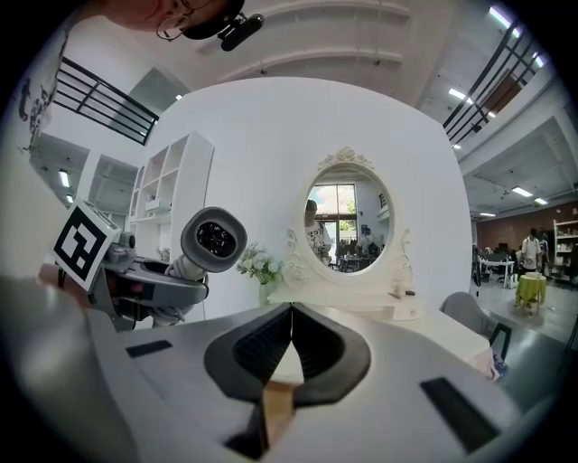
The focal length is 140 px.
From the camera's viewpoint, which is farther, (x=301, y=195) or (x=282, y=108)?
(x=282, y=108)

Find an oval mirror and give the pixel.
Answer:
(343, 219)

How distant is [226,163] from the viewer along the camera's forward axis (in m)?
0.877

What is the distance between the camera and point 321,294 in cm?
62.6

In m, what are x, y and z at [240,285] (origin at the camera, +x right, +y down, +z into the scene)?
(-0.308, 0.316, 0.782)

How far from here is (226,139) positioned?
0.903 meters

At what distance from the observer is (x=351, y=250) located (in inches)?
25.62

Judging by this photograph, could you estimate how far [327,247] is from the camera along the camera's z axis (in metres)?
0.675

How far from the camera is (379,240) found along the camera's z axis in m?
0.621

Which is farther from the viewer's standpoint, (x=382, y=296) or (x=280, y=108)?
(x=280, y=108)

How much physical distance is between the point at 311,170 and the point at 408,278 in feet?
2.457

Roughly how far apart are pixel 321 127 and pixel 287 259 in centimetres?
81.1

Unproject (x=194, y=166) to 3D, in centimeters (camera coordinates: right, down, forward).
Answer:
(-67.4, -47.0, 78.5)

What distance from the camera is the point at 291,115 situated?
2.517ft

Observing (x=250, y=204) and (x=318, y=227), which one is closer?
(x=318, y=227)

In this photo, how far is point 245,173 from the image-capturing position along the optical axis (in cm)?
81.7

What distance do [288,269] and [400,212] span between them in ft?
2.066

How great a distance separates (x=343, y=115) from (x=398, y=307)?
1100 mm
